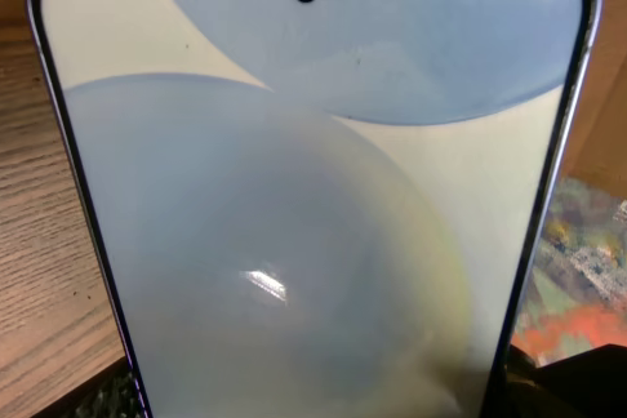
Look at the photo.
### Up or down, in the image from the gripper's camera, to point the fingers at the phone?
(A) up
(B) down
A

